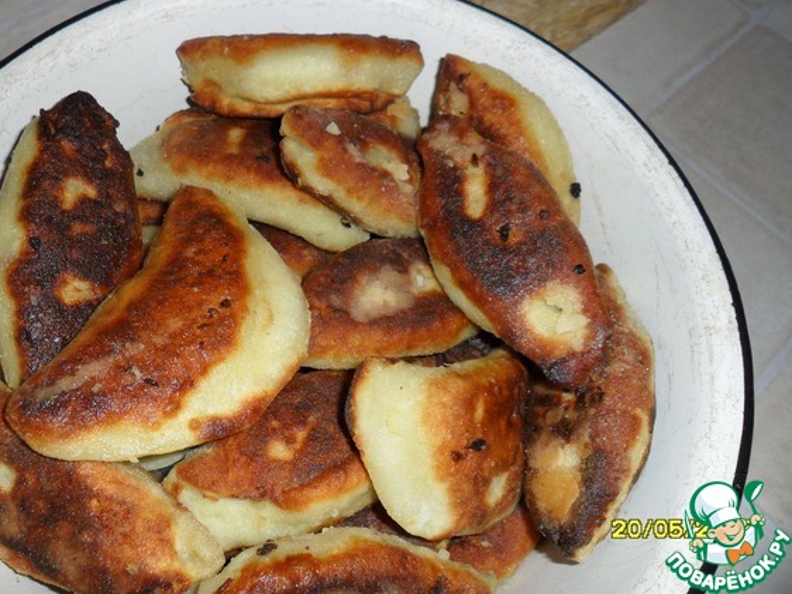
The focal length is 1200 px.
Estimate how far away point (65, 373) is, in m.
0.406
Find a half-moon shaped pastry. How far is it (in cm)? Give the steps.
Pixel: (174, 346)
Opposite edges: (44, 453), (278, 256)
Size in pixels = sqrt((278 - 44)**2 + (453 - 256)**2) = 306 px
Real size ~ 10.5 cm
Depth = focal length * real size / size in pixels = 1200 * 10.5 / 306 = 41.2 cm
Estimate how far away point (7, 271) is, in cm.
43.3
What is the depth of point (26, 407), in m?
0.403
